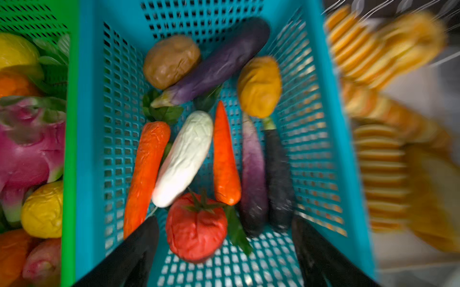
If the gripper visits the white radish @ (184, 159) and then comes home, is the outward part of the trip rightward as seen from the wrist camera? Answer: No
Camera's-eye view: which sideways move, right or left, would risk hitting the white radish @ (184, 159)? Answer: Left
